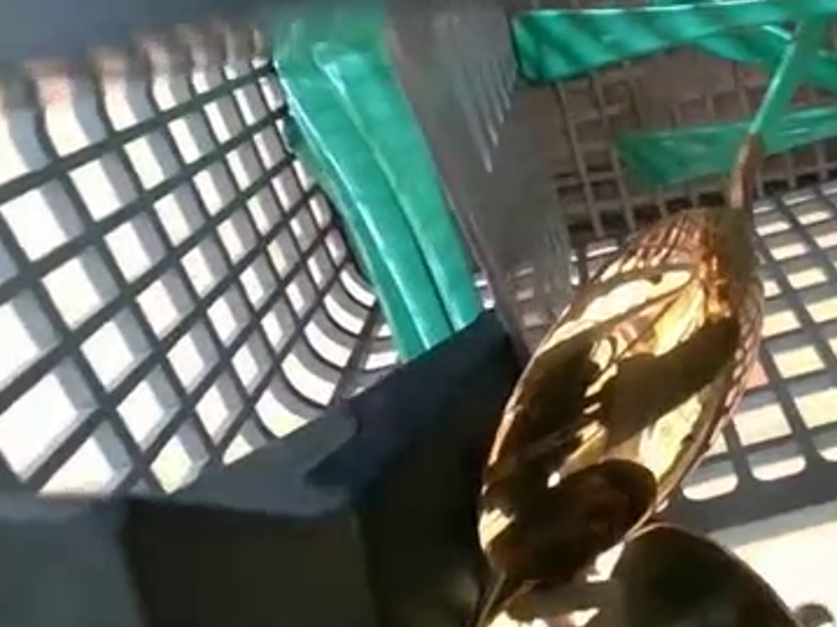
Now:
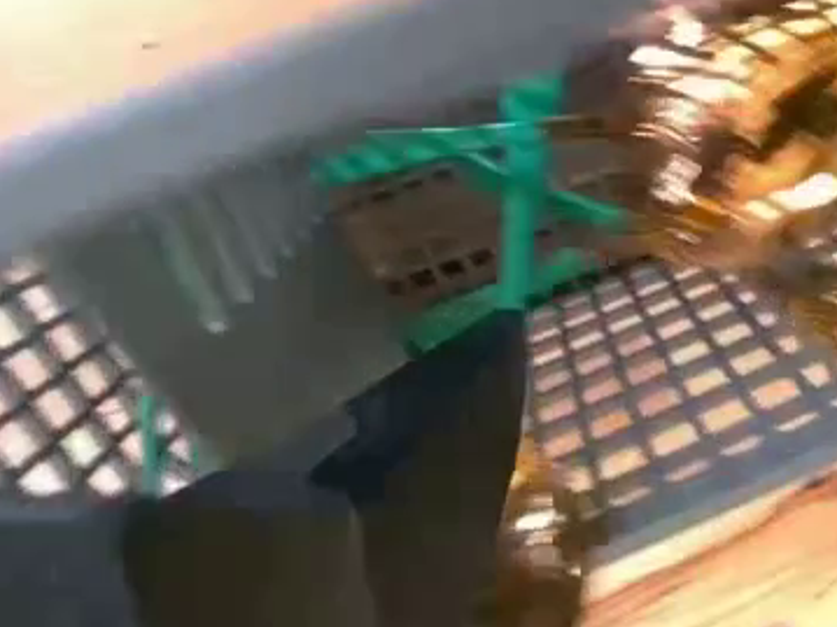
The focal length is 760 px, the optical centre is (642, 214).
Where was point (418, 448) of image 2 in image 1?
on the gripper
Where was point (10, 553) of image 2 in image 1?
on the gripper
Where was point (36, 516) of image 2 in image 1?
on the gripper
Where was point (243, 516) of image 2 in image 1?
on the gripper
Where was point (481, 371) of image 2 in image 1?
on the gripper
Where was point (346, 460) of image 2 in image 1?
on the gripper
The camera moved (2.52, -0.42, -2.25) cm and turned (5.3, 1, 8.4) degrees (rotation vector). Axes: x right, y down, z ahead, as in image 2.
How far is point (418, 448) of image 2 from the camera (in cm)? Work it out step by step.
Same point in image 1: it moves with the camera, so can't triangulate
Depth by eye: about 6.7 cm
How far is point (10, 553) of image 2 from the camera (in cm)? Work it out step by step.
Same point in image 1: it moves with the camera, so can't triangulate
Depth by eye: about 3.4 cm
